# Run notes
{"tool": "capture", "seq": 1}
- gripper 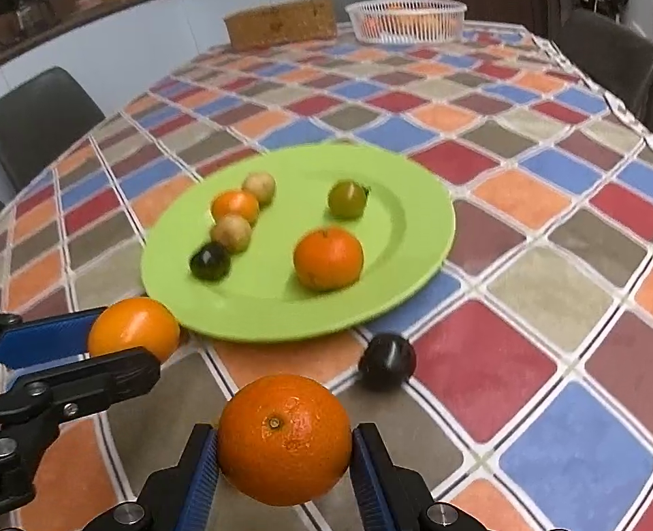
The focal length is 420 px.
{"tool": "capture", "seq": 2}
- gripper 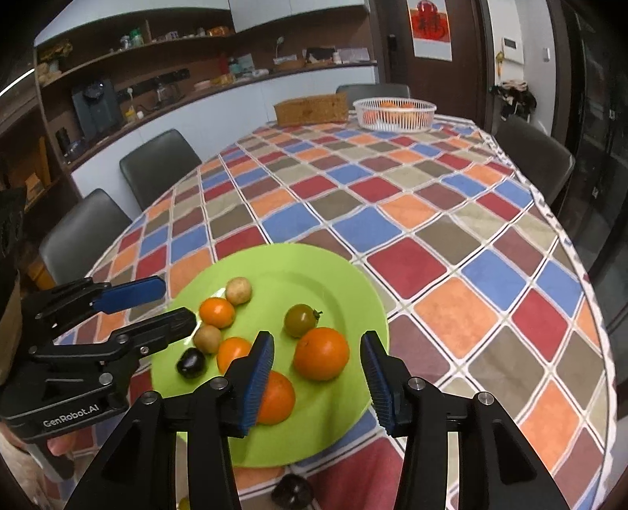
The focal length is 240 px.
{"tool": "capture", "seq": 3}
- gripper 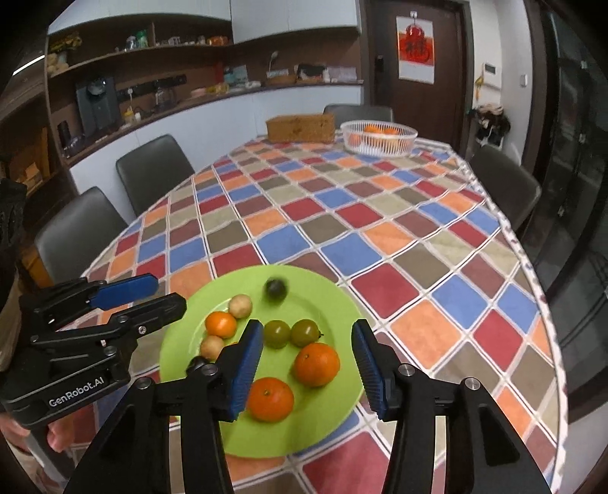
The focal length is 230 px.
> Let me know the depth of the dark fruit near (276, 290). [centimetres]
25.9 cm
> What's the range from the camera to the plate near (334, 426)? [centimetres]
15.3 cm
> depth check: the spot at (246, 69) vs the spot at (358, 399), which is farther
the spot at (246, 69)
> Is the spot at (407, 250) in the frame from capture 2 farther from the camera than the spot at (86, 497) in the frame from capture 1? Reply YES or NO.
YES
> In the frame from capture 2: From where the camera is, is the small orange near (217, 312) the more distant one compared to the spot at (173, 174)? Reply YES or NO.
NO
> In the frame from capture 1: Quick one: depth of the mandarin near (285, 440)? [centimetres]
10.3 cm
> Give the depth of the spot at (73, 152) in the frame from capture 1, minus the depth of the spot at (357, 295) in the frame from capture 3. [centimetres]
32.5 cm
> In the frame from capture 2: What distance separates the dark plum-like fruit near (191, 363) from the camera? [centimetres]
17.1 cm
